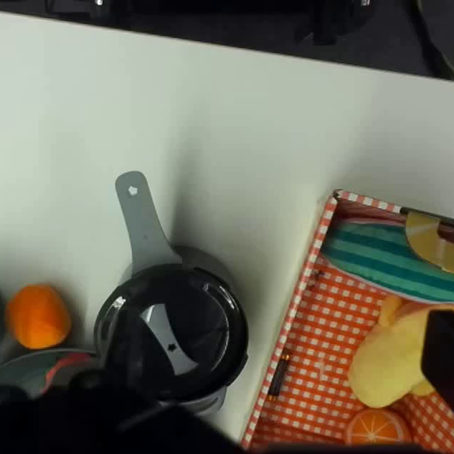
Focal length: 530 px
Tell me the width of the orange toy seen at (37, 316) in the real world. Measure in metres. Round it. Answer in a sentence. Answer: From the image, the width of the orange toy seen at (37, 316) is estimated at 0.05 meters.
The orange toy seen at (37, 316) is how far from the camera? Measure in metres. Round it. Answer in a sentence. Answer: The orange toy seen at (37, 316) has a depth from the camera of 0.44 meters.
